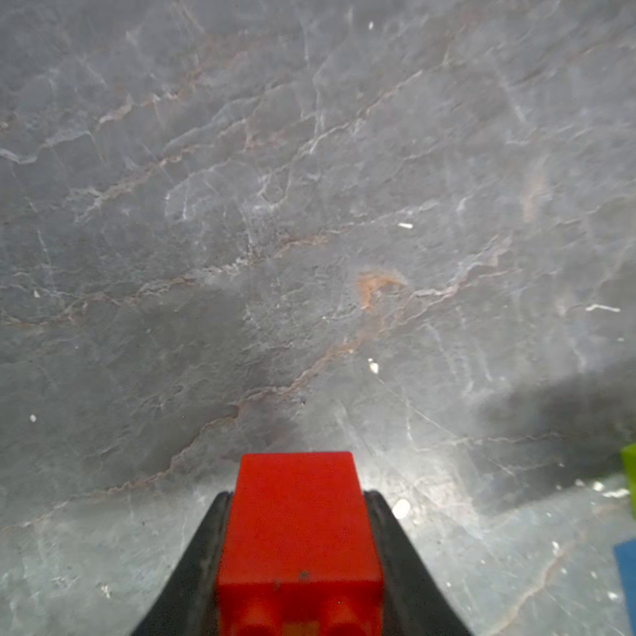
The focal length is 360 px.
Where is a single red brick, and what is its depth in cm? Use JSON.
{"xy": [296, 551], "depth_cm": 7.1}
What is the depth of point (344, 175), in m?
0.136
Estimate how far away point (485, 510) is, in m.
0.144
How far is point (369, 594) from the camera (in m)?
0.066
